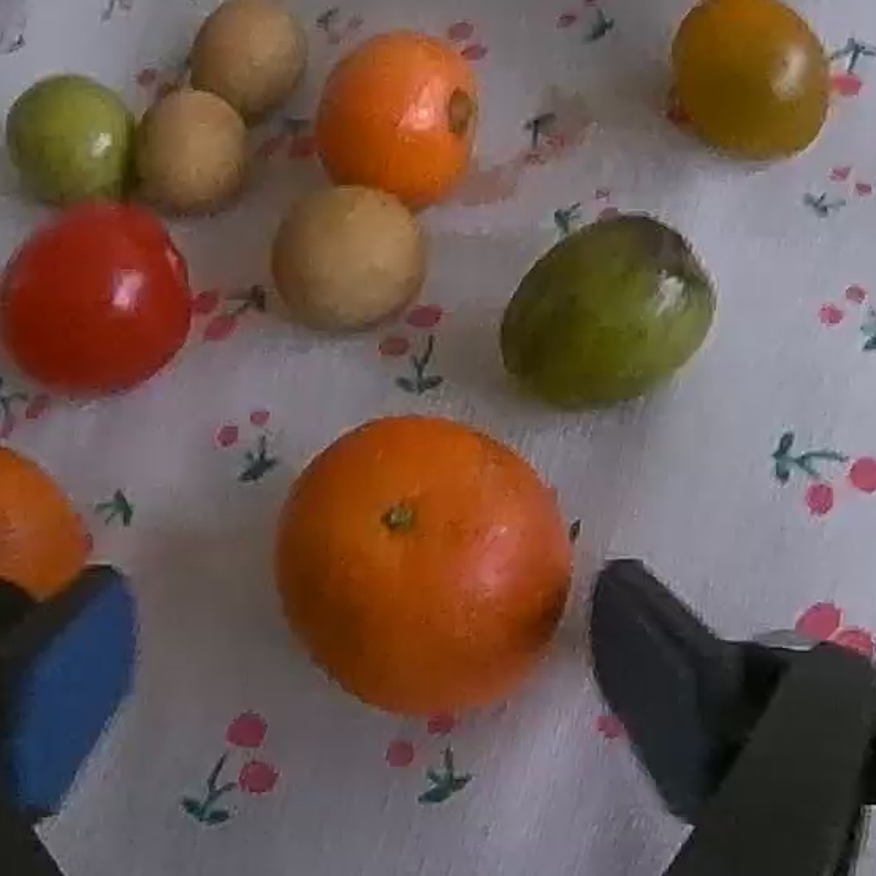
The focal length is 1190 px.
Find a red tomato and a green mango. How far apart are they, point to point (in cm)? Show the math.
Red tomato: pixel (95, 284), depth ~ 20.5 cm
Green mango: pixel (615, 304), depth ~ 16.9 cm
Gap across the image ~ 8.4 cm
Depth gap = 20.5 - 16.9 = 3.6 cm
Distance = sqrt(gap across the image**2 + depth gap**2) = sqrt(8.4**2 + 3.6**2) = 9.1 cm
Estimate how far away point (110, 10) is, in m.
0.298
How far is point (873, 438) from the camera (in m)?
0.169
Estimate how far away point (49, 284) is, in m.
0.207
